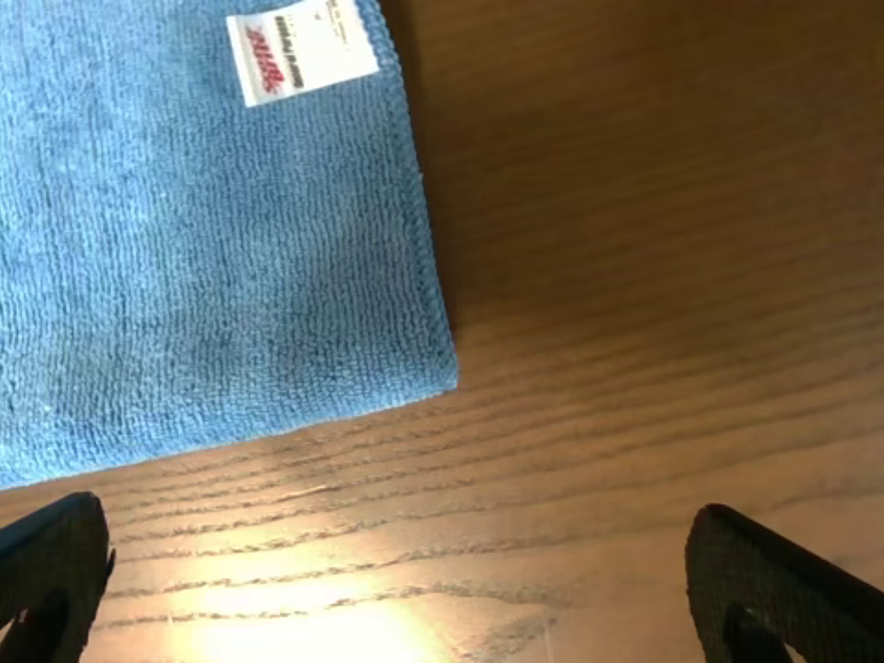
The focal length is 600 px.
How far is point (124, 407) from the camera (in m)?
0.147
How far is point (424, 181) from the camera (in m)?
0.161
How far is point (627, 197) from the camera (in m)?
0.158
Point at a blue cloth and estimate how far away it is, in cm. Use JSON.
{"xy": [126, 284], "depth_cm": 15.6}
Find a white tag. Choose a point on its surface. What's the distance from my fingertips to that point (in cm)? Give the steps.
Where the fingertips would meet: pixel (391, 548), depth ≈ 9.5 cm
White tag: pixel (301, 45), depth ≈ 14.8 cm
Ahead = object depth - fingertip depth = 14.8 - 9.5 = 5.3 cm
Right of the fingertips ≈ -2.3 cm
Down from the fingertips ≈ -10.5 cm
Total distance = √(ahead² + right² + down²) = √(5.3² + (-2.3)² + (-10.5)²) = 12.0 cm
